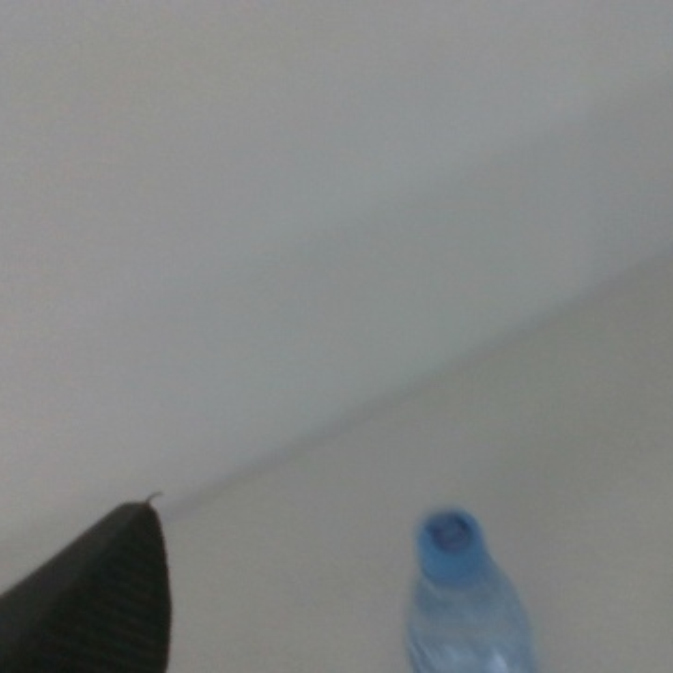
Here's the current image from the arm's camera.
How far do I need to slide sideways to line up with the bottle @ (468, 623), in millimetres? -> Right by 27 mm.
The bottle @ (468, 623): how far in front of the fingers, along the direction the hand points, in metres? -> 0.216 m.
